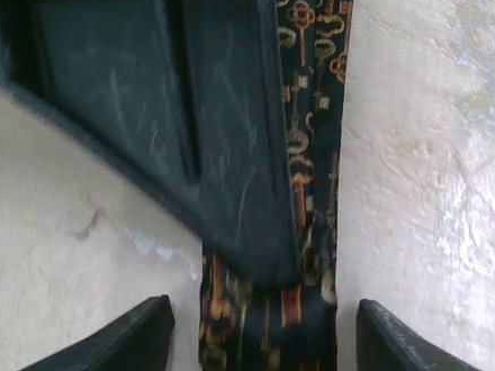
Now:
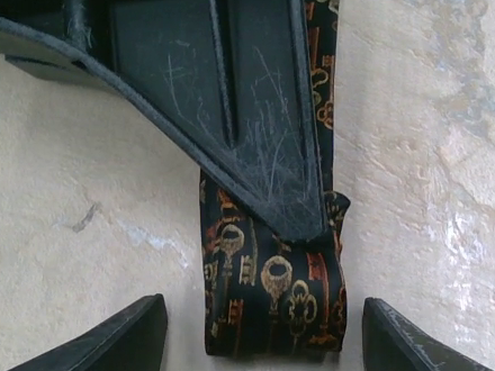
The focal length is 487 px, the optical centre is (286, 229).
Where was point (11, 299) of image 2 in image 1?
[17, 311]
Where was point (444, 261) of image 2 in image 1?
[459, 275]
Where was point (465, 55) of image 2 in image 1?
[490, 46]
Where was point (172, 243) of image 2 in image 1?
[180, 253]
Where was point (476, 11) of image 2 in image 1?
out of view
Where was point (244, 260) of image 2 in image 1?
moved
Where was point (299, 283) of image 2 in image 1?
moved
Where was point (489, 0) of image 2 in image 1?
out of view
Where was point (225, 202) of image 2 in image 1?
moved
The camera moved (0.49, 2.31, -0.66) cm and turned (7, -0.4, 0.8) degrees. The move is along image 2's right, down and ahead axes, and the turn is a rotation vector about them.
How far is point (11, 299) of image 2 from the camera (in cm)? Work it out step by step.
Match in image 1: (17, 311)
Lens distortion: small
Without the rotation = (17, 311) rotated by (-7, 0.4, -0.8) degrees = (15, 377)
Disparity in y = 377 − 299 = 78 px
Pixels from centre = 377 − 229 = 148 px
Depth = (focal length × move down − pixels from centre × move ahead) / disparity = (487 × 2.31 − 148 × (-0.66)) / 78 = (1124.97 − (-97.68)) / 78 = 1222.65 / 78 = 15.7 cm
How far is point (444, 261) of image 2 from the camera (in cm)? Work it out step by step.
Match in image 1: (459, 275)
Lens distortion: small
Without the rotation = (459, 275) rotated by (-7, 0.4, -0.8) degrees = (467, 334)
Disparity in y = 334 − 261 = 73 px
Pixels from centre = 334 − 229 = 105 px
Depth = (focal length × move down − pixels from centre × move ahead) / disparity = (487 × 2.31 − 105 × (-0.66)) / 73 = (1124.97 − (-69.3)) / 73 = 1194.27 / 73 = 16.4 cm
